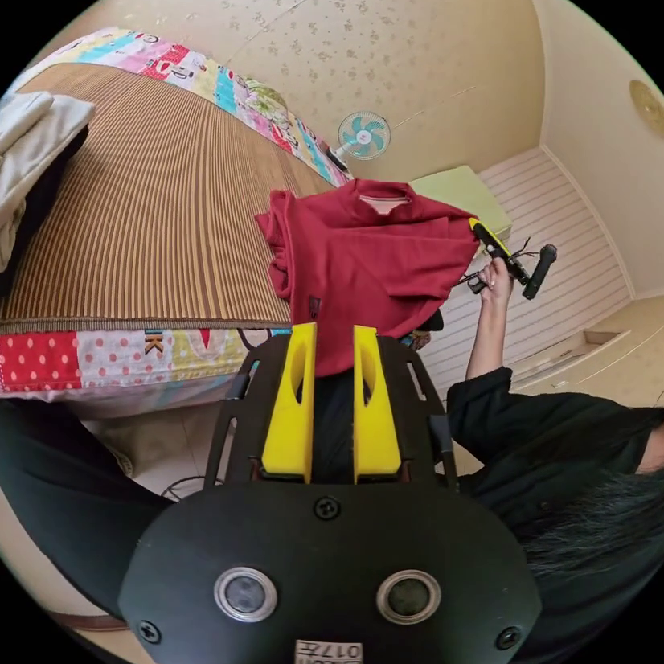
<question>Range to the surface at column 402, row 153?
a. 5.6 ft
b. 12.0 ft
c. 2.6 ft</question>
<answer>a. 5.6 ft</answer>
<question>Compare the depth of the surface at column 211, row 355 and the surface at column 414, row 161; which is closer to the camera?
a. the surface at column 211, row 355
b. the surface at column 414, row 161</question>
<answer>a. the surface at column 211, row 355</answer>
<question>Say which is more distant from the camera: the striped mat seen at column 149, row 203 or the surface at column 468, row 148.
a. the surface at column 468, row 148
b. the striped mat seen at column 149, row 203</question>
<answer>a. the surface at column 468, row 148</answer>
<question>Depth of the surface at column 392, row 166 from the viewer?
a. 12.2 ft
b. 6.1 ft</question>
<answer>b. 6.1 ft</answer>
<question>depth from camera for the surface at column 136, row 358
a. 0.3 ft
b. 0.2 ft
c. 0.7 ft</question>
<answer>c. 0.7 ft</answer>
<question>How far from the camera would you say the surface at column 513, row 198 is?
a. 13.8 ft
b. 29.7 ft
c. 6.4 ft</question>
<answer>c. 6.4 ft</answer>
